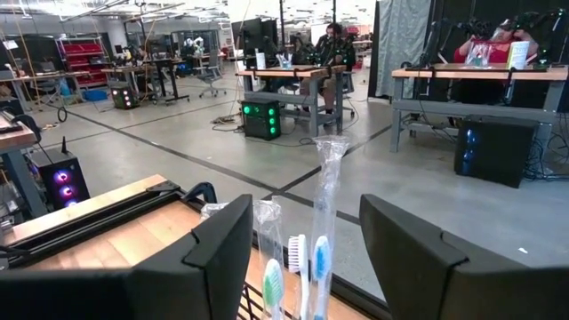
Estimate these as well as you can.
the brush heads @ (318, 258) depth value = 0.7 ft
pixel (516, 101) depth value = 7.9 ft
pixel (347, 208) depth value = 7.0 ft
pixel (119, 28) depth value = 19.2 ft
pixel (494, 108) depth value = 7.6 ft
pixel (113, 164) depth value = 10.6 ft
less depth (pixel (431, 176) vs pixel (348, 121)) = pixel (431, 176)
